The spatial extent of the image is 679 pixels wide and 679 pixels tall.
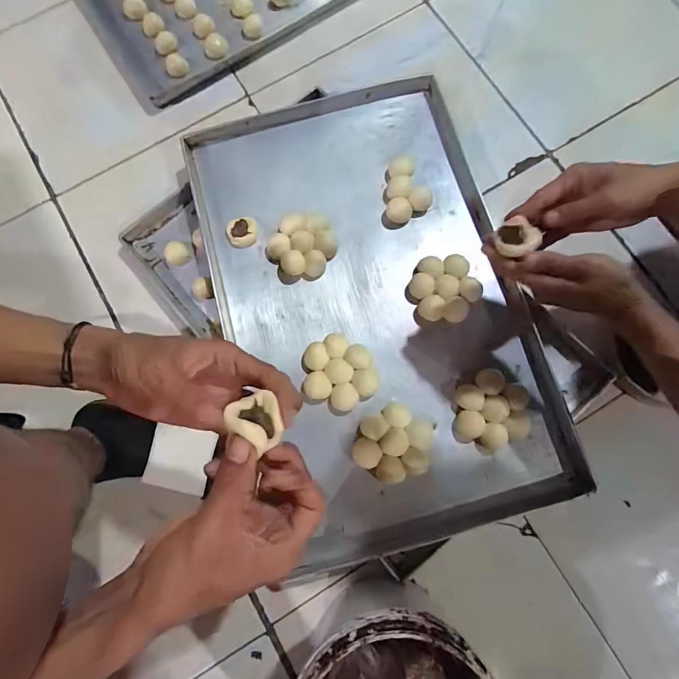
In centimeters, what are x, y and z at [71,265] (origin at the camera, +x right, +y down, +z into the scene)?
(-45.3, -12.4, 62.3)

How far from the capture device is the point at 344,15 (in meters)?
0.717

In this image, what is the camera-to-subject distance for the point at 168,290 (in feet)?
2.046

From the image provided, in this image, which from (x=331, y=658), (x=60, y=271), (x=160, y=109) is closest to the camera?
(x=331, y=658)

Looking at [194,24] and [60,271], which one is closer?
[60,271]

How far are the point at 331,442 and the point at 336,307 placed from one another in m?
0.209

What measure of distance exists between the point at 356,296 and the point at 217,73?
51.6cm

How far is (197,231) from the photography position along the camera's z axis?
2.056 ft

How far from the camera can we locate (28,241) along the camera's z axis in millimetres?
634

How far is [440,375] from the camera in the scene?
556mm

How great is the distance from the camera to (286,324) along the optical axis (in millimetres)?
584

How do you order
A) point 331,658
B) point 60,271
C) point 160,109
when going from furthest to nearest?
1. point 160,109
2. point 60,271
3. point 331,658

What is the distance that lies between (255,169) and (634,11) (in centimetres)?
72.3

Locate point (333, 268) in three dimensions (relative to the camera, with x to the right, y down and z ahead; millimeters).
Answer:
(-9, -114, 596)

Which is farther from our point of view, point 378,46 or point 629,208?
point 378,46

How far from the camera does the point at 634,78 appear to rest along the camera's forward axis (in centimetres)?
64.2

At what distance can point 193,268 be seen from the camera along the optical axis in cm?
61.9

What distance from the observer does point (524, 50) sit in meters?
0.716

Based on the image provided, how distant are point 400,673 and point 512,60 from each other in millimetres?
997

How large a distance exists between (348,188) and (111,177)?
0.431m

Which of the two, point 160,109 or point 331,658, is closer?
point 331,658

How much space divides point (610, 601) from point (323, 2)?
46.81 inches

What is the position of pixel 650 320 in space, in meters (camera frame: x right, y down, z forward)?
(0.305, -0.018, 0.361)
